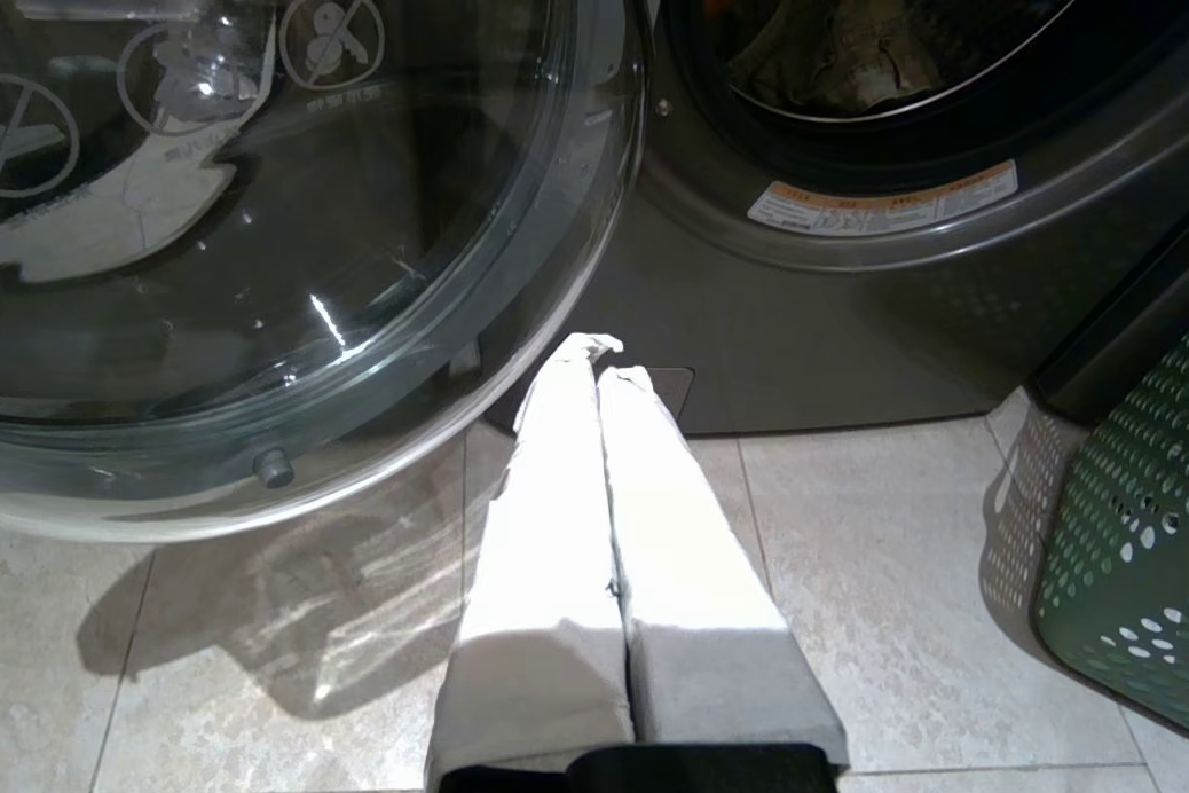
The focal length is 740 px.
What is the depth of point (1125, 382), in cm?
85.3
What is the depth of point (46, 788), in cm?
68.0
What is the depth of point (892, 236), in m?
0.668
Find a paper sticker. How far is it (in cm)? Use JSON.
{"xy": [808, 213], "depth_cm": 65.4}
